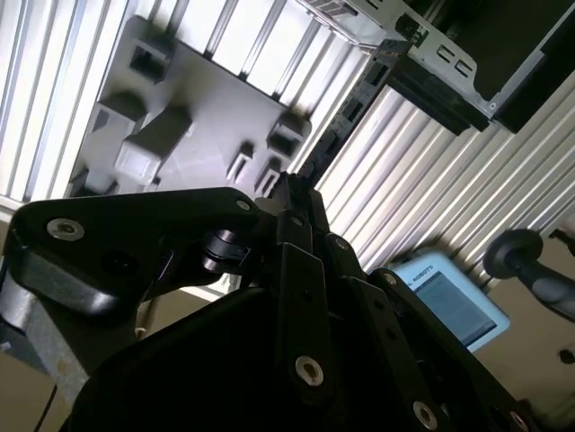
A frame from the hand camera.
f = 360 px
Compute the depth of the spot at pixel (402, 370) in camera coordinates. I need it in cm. around 7.2 centimetres
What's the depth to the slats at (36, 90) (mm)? around 357 millimetres
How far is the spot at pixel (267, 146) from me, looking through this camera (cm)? around 36.6 centimetres
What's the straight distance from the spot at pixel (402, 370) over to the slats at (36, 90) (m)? around 0.429 metres
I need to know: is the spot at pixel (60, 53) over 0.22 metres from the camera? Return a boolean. true
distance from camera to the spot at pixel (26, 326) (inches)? around 2.7 inches
